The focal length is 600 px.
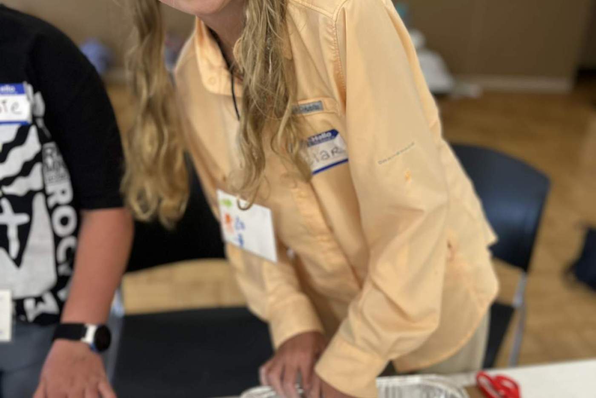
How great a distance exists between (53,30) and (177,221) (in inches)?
24.4

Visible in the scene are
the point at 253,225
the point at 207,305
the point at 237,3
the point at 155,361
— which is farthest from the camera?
the point at 207,305

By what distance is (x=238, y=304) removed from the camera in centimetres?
222

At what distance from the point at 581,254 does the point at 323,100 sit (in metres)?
1.96

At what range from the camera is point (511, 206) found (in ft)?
4.63

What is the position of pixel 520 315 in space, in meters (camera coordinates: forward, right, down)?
(1.53, 0.57, 0.30)

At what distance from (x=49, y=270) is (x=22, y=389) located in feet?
0.79

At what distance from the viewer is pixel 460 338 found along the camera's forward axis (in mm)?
1004

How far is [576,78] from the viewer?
15.5 ft

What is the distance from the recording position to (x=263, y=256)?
1017 millimetres

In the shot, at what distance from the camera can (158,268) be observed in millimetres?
2395

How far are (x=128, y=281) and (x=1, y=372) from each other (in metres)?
1.32

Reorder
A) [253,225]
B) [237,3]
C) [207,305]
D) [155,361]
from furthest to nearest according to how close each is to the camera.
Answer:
[207,305] > [155,361] > [253,225] > [237,3]

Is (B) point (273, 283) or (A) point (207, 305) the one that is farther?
(A) point (207, 305)

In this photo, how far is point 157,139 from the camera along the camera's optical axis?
3.20 feet

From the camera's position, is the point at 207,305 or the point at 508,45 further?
the point at 508,45

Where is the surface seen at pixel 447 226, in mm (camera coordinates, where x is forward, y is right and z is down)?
(851, 213, 40)

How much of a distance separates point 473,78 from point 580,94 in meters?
0.80

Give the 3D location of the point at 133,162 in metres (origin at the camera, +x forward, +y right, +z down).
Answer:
(0.97, -0.27, -0.06)

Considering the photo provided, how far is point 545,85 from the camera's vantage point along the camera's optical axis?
458cm

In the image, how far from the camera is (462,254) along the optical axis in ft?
3.07

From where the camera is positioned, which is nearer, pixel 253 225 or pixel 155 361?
pixel 253 225

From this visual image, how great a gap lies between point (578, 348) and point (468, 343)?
3.87 ft
